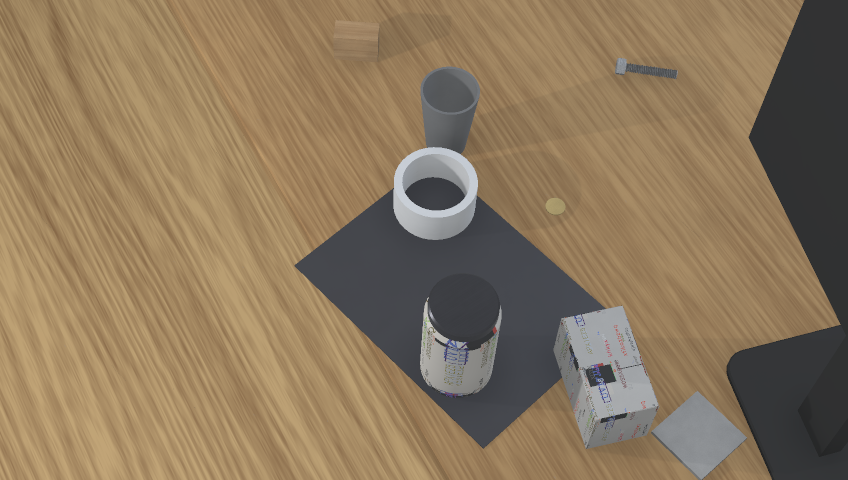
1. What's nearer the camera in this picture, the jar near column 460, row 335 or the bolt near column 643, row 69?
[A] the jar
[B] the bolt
[A] the jar
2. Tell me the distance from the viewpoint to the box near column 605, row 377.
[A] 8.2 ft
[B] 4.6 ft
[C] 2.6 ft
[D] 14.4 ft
[B] 4.6 ft
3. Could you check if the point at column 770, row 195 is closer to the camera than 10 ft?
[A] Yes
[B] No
[A] Yes
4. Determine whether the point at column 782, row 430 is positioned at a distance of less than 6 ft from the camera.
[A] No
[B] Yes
[B] Yes
